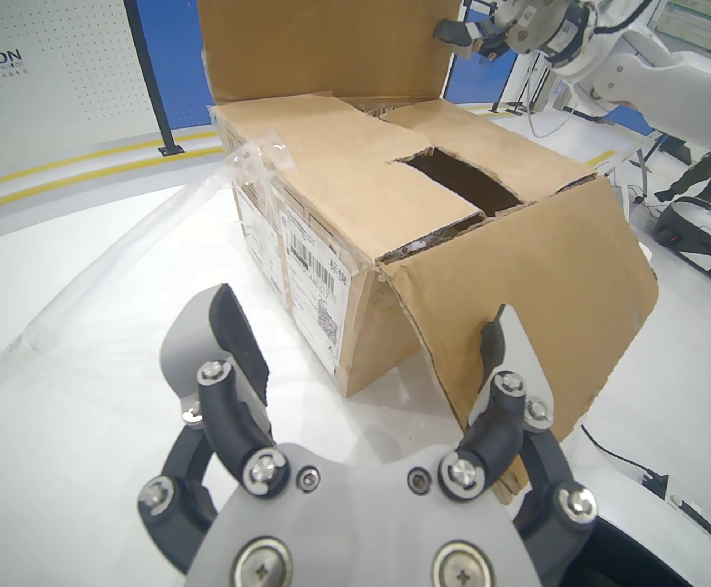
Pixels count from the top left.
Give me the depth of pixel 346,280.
Maybe 14.2 centimeters.
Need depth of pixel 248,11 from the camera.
Roughly 19.8 centimeters.
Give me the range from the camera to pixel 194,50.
150.0 centimeters from the camera.
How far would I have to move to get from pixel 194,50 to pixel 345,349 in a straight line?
It's about 225.5 centimeters.
